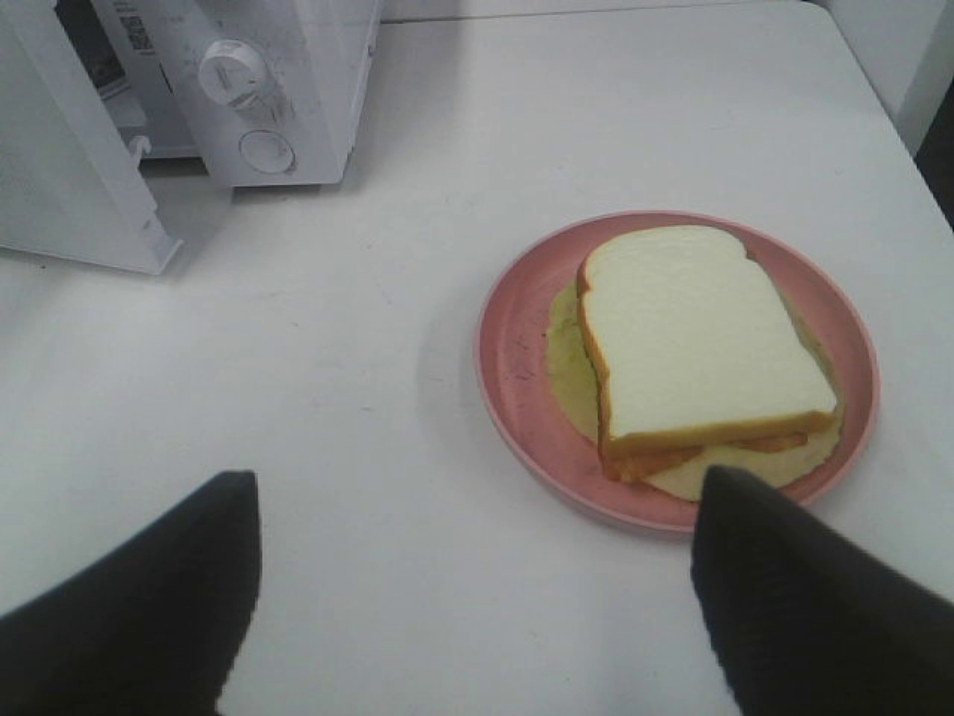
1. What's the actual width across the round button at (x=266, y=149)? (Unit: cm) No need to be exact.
The physical width of the round button at (x=266, y=149) comes out to 3 cm.
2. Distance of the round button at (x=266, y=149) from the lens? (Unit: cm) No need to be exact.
From where the picture was taken, the round button at (x=266, y=149) is about 50 cm away.
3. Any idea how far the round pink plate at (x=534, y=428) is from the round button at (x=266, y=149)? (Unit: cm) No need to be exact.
The distance of the round pink plate at (x=534, y=428) from the round button at (x=266, y=149) is about 27 cm.
